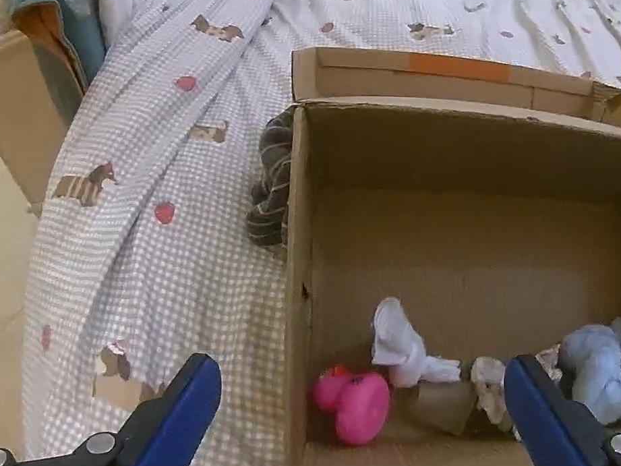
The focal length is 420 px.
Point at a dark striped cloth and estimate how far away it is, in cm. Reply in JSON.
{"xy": [267, 218], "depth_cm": 31.6}
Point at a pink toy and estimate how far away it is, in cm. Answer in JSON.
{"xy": [353, 398], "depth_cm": 22.5}
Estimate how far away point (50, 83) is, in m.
0.383
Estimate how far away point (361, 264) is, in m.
0.285
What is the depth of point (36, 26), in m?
0.304
